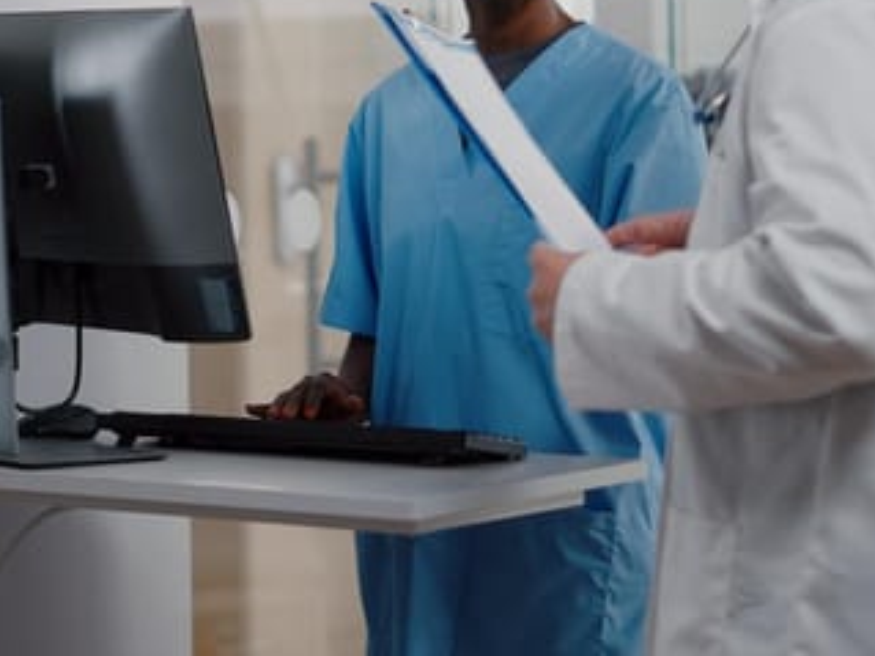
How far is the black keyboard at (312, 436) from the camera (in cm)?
187.2
